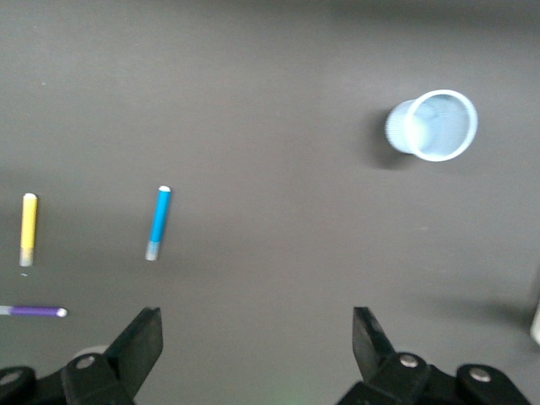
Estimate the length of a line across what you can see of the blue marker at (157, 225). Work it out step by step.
Real span ≈ 13.7 cm
Edge pixels: (150, 260), (166, 185)
Apparent span = √((166 − 150)² + (260 − 185)²) = 77 px
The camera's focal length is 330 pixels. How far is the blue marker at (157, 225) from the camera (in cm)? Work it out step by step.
Distance = focal length × real span / apparent span = 330 × 13.7 / 77 = 58.7 cm
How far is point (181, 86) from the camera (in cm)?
50.8
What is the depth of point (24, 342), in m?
0.618
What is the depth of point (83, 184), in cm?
54.7
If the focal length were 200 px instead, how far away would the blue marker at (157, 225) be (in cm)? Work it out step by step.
Distance = focal length × real span / apparent span = 200 × 13.7 / 77 = 35.6 cm
